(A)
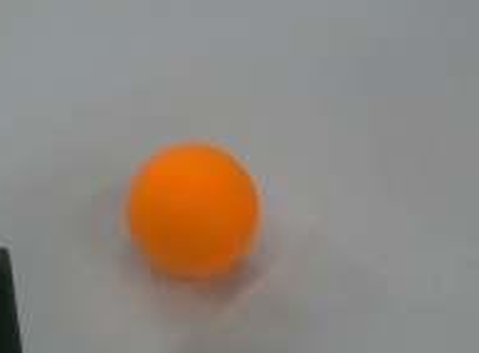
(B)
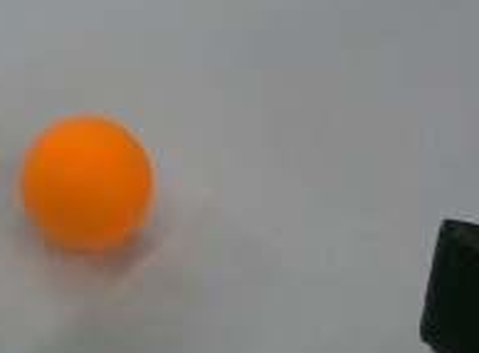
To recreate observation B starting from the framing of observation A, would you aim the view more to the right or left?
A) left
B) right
B)
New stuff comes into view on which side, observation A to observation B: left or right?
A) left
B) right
B)
